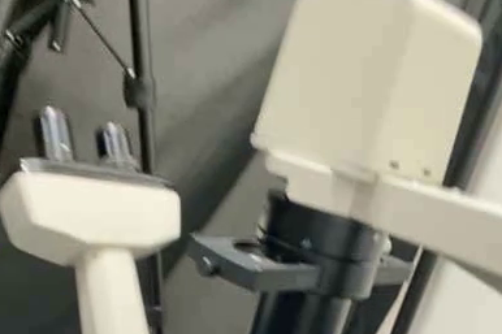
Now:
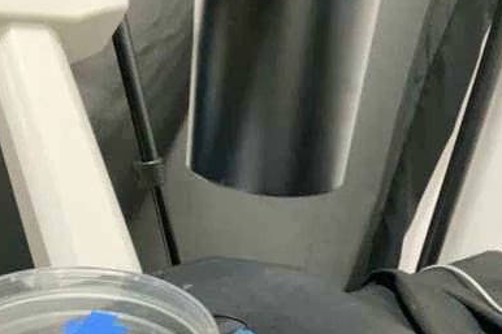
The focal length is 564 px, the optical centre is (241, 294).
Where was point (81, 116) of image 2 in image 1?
[139, 310]
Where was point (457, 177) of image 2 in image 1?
out of view
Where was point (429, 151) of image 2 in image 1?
[378, 312]
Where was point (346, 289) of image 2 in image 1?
out of view
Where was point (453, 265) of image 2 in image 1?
out of view
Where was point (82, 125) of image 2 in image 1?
[139, 316]
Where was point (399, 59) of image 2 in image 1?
hidden
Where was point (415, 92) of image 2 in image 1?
hidden
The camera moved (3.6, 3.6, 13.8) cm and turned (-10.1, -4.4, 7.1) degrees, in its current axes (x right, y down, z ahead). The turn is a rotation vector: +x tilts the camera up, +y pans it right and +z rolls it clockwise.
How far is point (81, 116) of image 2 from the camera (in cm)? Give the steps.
In image 1: (139, 310)
Lens distortion: small
With the camera's turn undone = (139, 310) rotated by (10.1, 4.4, -7.1) degrees = (179, 220)
Parallax in y = 220 - 116 = 104 px
Pixels from centre = 220 - 294 = -74 px
Depth = (focal length · move down - pixels from centre · move ahead) / parallax = (564 · 3.6 - (-74) · 13.8) / 104 = (2030.4 - (-1021.2)) / 104 = 3051.6 / 104 = 29.3 cm
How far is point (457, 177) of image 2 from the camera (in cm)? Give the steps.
In image 1: out of view, so can't triangulate
Depth by eye ≈ 86.4 cm
